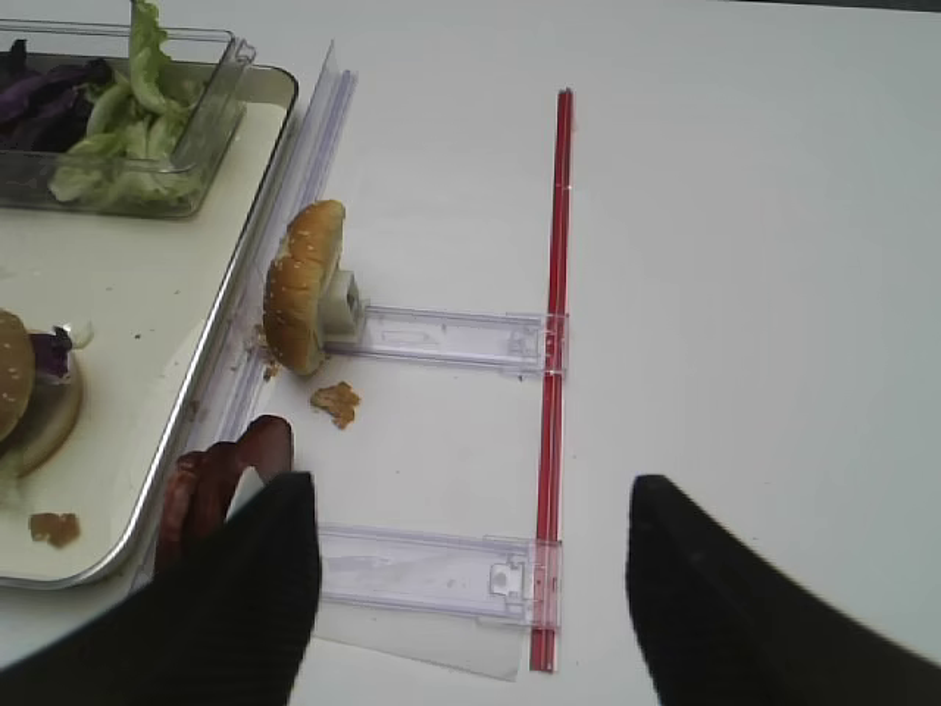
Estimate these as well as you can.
**How far ahead, along the approach direction, is the burger @ 40,378 from the gripper fingers? Give it in cm.**
Roughly 21.7 centimetres.

**Is the burger @ 40,378 located on the left relative to the gripper in this image?**
Yes.

